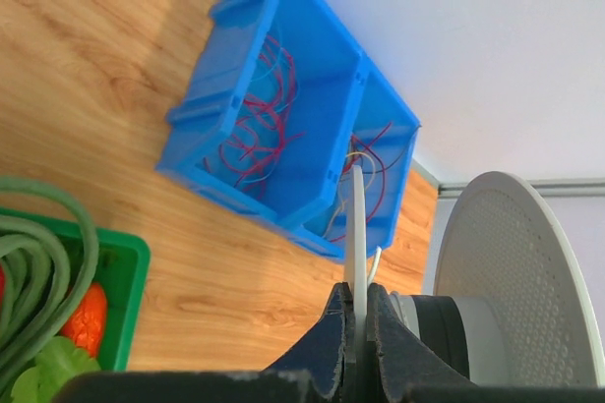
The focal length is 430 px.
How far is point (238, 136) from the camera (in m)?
0.512
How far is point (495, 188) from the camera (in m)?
0.177
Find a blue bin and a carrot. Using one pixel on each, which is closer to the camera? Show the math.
Blue bin: at (347, 103), depth ≈ 51.2 cm
Carrot: at (84, 326), depth ≈ 34.0 cm
Comparison: 34.0 < 51.2
Closer: carrot
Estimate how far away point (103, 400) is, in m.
0.033
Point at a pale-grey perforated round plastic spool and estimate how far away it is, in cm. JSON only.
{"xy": [507, 264], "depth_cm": 16.4}
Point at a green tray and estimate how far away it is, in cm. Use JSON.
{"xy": [124, 250], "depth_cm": 36.1}
